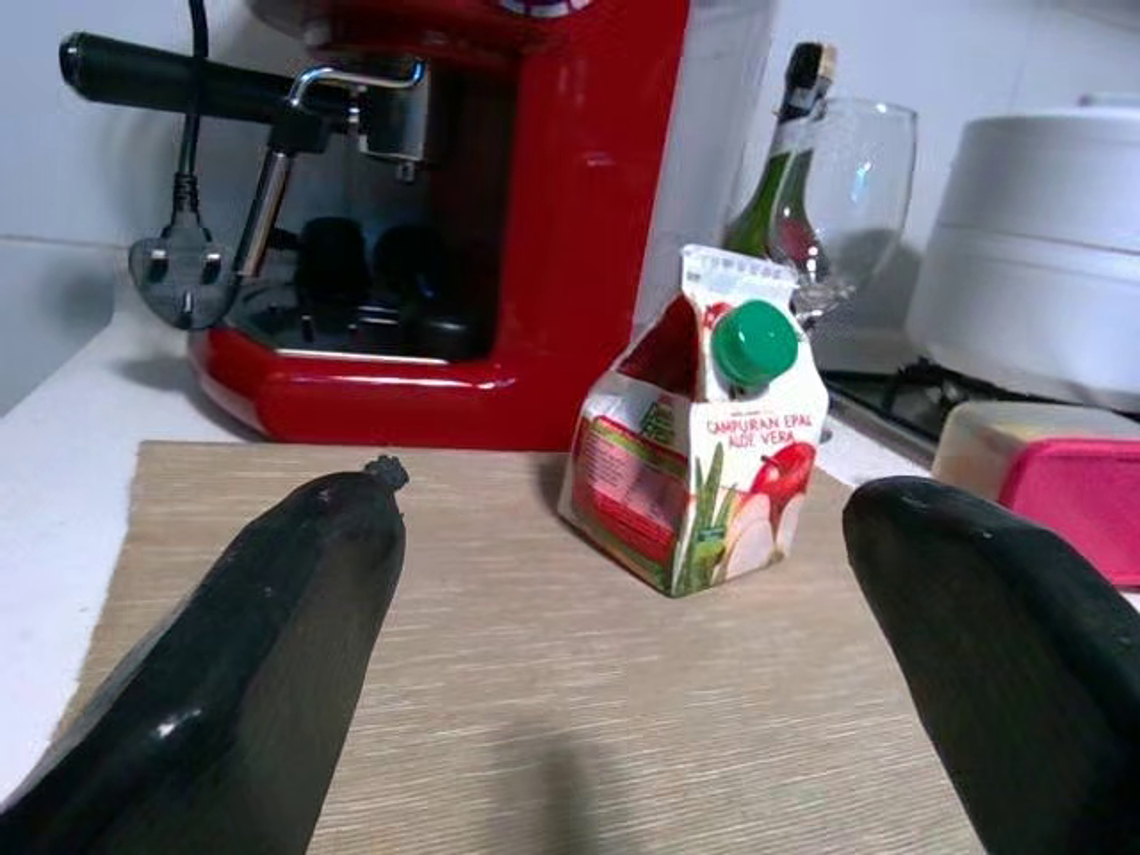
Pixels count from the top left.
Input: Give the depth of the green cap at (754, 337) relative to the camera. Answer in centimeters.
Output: 24.4
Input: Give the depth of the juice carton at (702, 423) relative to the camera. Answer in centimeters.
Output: 24.1
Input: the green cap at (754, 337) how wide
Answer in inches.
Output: 1.2
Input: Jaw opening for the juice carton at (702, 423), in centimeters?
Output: 8.7
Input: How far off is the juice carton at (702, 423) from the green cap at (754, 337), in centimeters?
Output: 3.4
